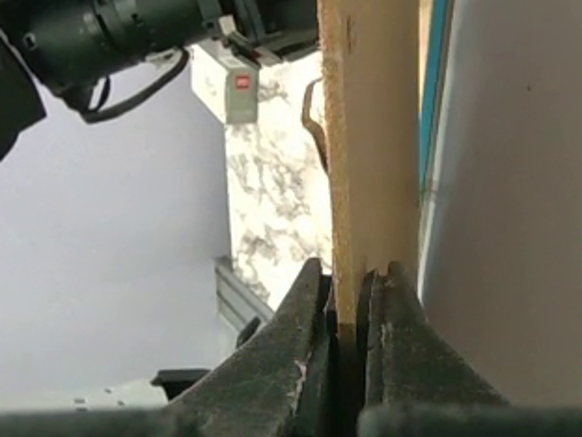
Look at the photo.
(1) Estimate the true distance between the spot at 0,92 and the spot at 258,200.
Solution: 383 mm
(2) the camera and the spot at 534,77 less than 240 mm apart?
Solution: No
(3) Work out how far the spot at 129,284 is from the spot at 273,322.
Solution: 810 mm
